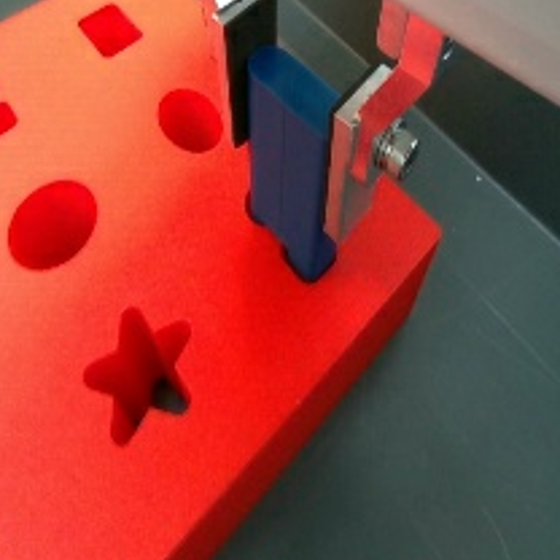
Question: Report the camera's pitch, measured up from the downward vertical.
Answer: Roughly 31°

